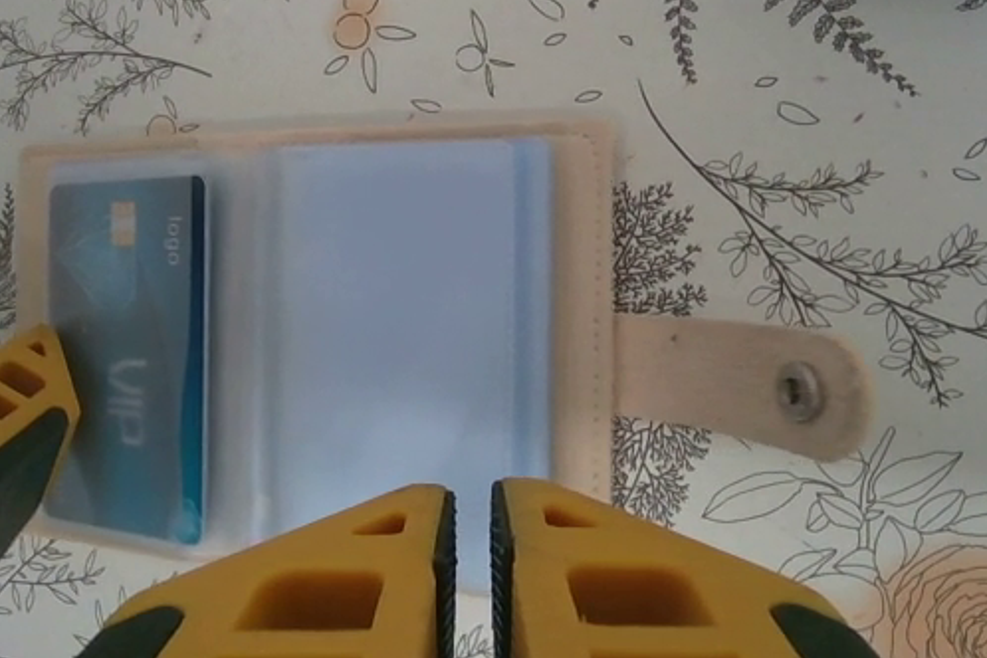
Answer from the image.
### What's your best estimate of how long the teal credit card at (125, 238) is (millimeters)?
87

### I want to know how far the teal credit card at (125, 238) is from the camera. (Unit: millimeters)
194

